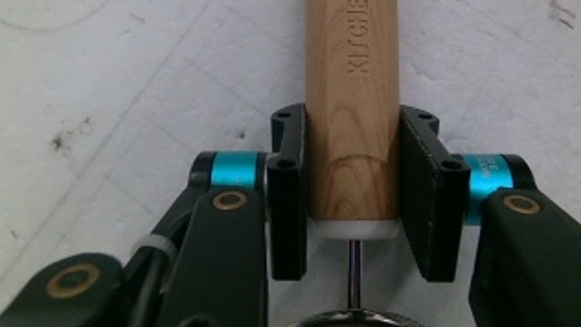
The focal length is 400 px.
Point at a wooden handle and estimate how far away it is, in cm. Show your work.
Pixel: (352, 98)
Endpoints: (306, 60), (396, 60)
Size in pixels = 396 - 306 = 90 px
Real size ≈ 1.9 cm
Distance = focal length * real size / size in pixels = 400 * 1.9 / 90 = 8.4 cm
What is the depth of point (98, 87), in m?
0.116
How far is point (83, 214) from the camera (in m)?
0.111
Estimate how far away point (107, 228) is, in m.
0.110
